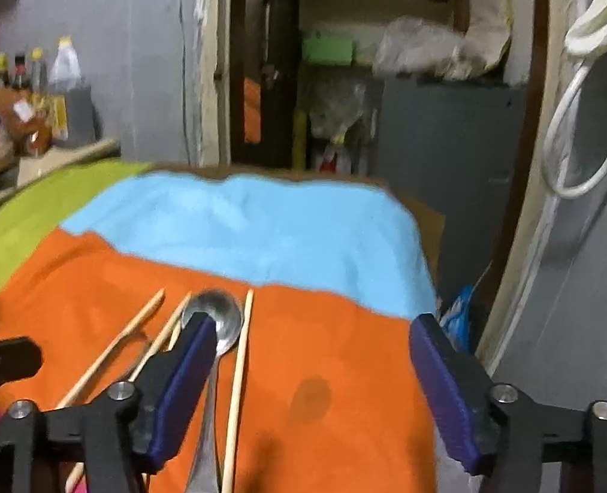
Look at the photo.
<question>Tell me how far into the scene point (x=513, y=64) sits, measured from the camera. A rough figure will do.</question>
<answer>1074 mm</answer>
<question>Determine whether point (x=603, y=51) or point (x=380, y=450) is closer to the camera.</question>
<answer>point (x=380, y=450)</answer>
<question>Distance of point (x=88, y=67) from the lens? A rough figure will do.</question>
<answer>666 mm</answer>
